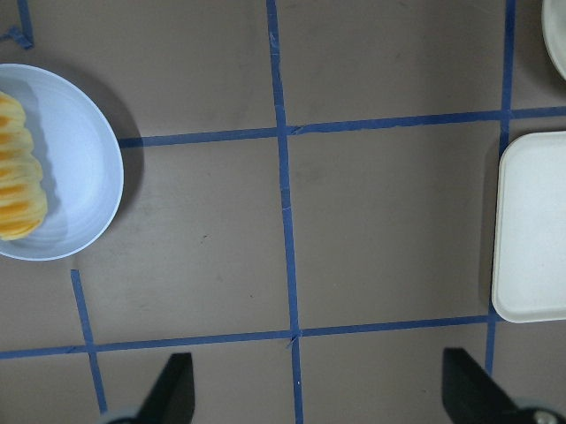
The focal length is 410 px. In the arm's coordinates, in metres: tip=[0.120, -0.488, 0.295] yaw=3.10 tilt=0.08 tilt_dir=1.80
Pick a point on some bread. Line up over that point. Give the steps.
Bread: at (22, 194)
Where the gripper would land: (291, 216)
Gap right in the picture ≈ -0.267 m
Gap up in the picture ≈ 0.038 m
Picture right, in the arm's axes = (cos(yaw), sin(yaw)) = (cos(3.10), sin(3.10)) = (-0.999, 0.042)
Picture up, in the arm's axes = (-sin(yaw), cos(yaw)) = (-0.042, -0.999)
Move = gap right × picture right + gap up × picture up = -0.267 × (-0.999, 0.042) + 0.038 × (-0.042, -0.999) = (0.265, -0.049) m
Target = tip + move = (0.120, -0.488) + (0.265, -0.049) = (0.385, -0.537) m
Distance to move = √(0.265² + (-0.049)²) = 0.269 m
Already lined up (within 0.02 m)? 0.269 ≥ 0.02, so no
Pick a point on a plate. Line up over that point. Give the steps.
Plate: at (77, 150)
Where the gripper would land: (291, 216)
Gap right in the picture ≈ -0.222 m
Gap up in the picture ≈ 0.079 m
Picture right, in the arm's axes = (cos(yaw), sin(yaw)) = (cos(3.10), sin(3.10)) = (-0.999, 0.042)
Picture up, in the arm's axes = (-sin(yaw), cos(yaw)) = (-0.042, -0.999)
Move = gap right × picture right + gap up × picture up = -0.222 × (-0.999, 0.042) + 0.079 × (-0.042, -0.999) = (0.218, -0.088) m
Target = tip + move = (0.120, -0.488) + (0.218, -0.088) = (0.338, -0.576) m
Distance to move = √(0.218² + (-0.088)²) = 0.235 m
Already lined up (within 0.02 m)? 0.235 ≥ 0.02, so no
